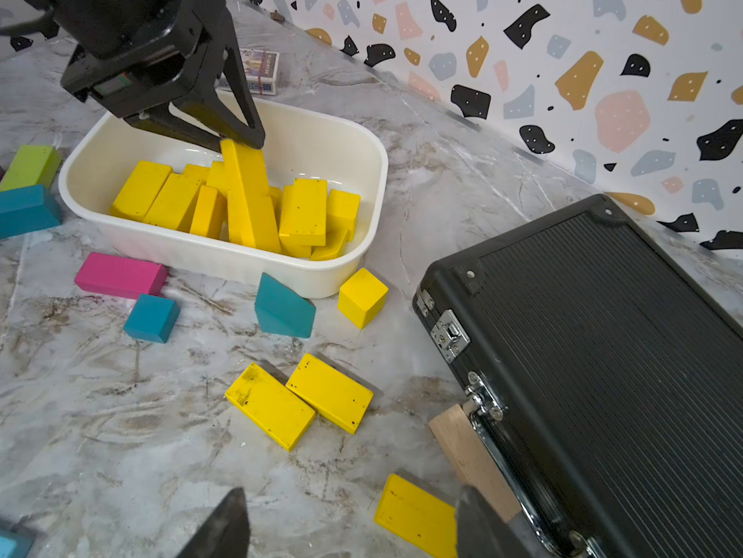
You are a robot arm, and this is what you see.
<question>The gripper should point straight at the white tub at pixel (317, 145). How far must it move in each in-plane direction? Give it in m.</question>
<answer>Left: 0.039 meters and up: 0.065 meters.</answer>
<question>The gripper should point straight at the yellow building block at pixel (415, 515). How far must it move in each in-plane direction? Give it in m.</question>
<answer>Right: 0.039 meters and down: 0.127 meters.</answer>
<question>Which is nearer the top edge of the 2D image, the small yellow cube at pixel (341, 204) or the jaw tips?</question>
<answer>The small yellow cube at pixel (341, 204).</answer>
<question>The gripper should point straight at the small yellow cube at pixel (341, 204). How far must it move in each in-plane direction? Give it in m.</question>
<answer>Left: 0.013 meters and up: 0.021 meters.</answer>
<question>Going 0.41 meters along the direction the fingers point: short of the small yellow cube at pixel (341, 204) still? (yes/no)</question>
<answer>No.</answer>
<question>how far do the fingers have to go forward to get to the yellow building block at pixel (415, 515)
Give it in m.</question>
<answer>About 0.085 meters.</answer>
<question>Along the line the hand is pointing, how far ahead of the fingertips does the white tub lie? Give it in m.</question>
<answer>About 0.314 meters.</answer>
